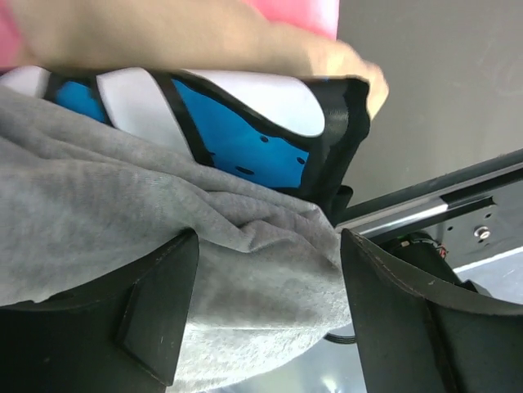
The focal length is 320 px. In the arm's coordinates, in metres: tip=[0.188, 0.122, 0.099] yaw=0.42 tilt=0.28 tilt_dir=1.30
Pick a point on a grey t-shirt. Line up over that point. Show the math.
Grey t-shirt: pixel (93, 196)
Where the gripper would land: (267, 238)
Error right in the picture ≈ -0.064 m
Error up in the picture ≈ 0.037 m
Picture right, in the arm's axes = (cos(yaw), sin(yaw)) = (cos(0.42), sin(0.42)) = (0.913, 0.408)
Picture up, in the arm's axes = (-sin(yaw), cos(yaw)) = (-0.408, 0.913)
Move = error right × picture right + error up × picture up = -0.064 × (0.913, 0.408) + 0.037 × (-0.408, 0.913) = (-0.074, 0.008) m
New position = tip + move = (0.188, 0.122) + (-0.074, 0.008) = (0.114, 0.130) m
Length of the move = √((-0.074)² + 0.008²) = 0.074 m
Lined up already (within 0.02 m)? 0.074 ≥ 0.02, so no
